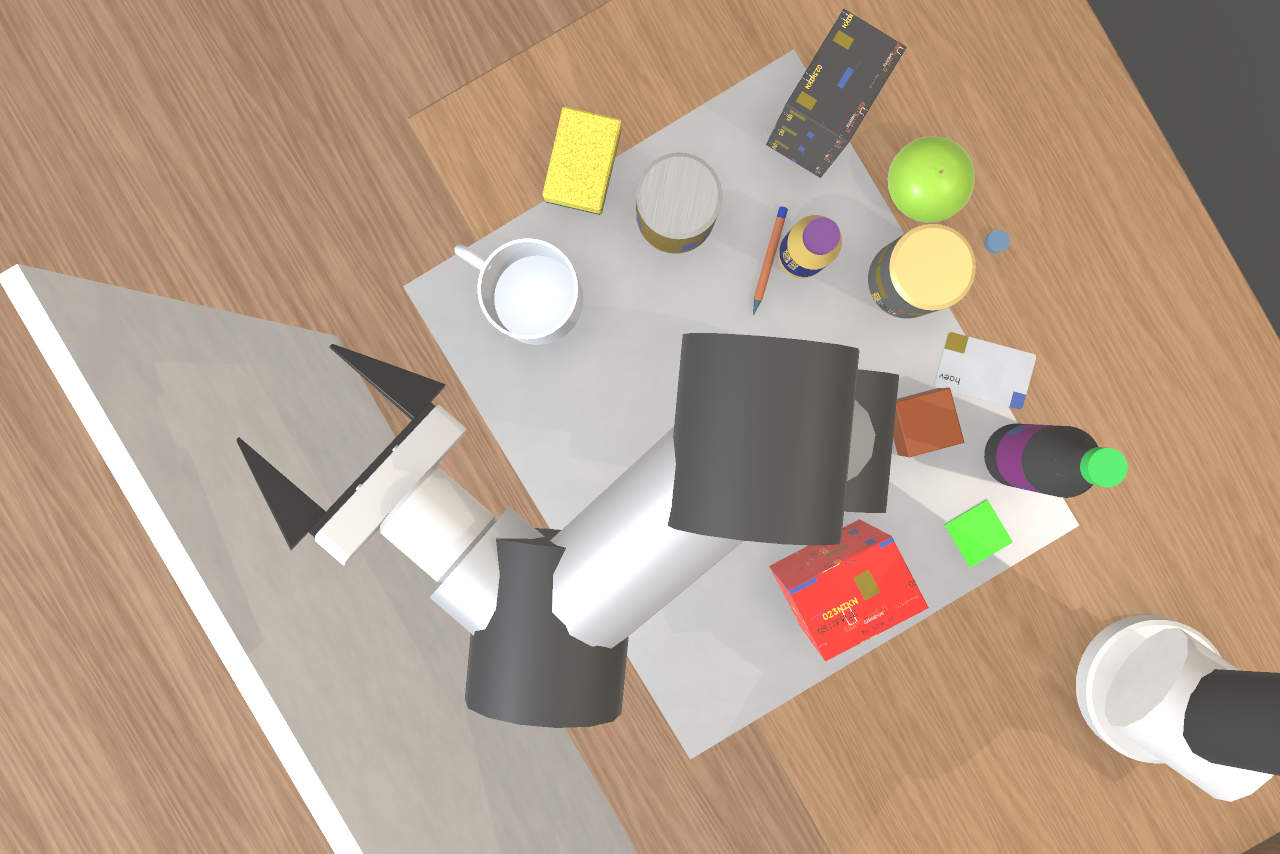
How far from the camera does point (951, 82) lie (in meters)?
1.170

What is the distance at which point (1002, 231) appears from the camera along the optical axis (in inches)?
45.63

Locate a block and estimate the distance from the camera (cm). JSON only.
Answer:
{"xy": [926, 423], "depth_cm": 112.4}

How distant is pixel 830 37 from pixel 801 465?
48.2cm

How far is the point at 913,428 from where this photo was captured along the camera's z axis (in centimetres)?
112.4

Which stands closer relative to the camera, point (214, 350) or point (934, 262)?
point (934, 262)

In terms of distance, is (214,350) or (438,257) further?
(438,257)

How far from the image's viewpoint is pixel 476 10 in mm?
2077

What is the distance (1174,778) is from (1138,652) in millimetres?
167

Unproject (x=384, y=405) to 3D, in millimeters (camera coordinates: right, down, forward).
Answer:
(-429, -36, 2089)

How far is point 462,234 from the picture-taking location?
6.836 feet

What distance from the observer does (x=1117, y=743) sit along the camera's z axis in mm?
1146

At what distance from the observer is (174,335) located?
129.1 cm

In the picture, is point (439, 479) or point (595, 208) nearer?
point (439, 479)

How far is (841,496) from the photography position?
27.40 inches

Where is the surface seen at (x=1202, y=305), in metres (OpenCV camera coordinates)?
(0.530, -0.115, 1.174)

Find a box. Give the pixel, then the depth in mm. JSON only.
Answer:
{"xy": [849, 588], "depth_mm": 1026}

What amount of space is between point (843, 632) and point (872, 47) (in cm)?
47.8

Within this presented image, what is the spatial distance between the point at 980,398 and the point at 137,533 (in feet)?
4.917
